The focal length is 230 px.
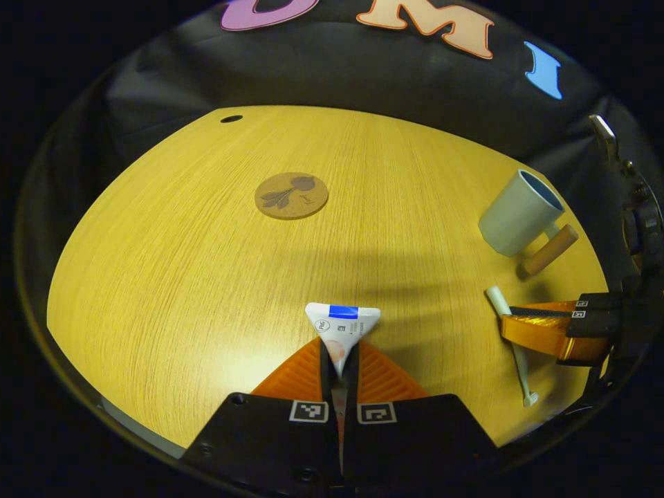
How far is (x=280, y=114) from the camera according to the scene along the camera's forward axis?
436 mm

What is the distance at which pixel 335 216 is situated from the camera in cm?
24.1

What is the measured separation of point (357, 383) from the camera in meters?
0.088

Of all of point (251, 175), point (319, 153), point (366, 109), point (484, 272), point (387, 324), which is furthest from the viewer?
point (366, 109)

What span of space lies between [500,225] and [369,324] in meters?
0.220

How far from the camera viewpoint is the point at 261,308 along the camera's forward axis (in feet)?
0.563

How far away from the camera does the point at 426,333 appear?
169 mm

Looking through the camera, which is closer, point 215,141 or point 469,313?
point 469,313

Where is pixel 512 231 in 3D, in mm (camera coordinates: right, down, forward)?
(215, -26, 201)

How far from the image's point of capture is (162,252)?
190 mm

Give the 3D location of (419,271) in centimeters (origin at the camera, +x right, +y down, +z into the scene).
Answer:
(8.7, 2.5, 20.8)

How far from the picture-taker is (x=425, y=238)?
0.235 metres

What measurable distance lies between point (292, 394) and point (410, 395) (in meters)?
0.053

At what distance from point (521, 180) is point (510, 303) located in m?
0.162

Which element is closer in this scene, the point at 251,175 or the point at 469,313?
the point at 469,313

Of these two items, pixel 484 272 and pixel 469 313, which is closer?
pixel 469 313

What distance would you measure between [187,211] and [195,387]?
217 millimetres

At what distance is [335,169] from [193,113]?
564mm

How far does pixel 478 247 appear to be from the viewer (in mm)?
237

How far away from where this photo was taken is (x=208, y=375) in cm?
13.0

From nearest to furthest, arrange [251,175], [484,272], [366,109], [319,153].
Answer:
[484,272] < [251,175] < [319,153] < [366,109]

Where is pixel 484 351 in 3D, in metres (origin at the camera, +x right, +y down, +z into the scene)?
(0.147, 0.114, 0.156)

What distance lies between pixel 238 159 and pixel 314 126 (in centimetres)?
19.3
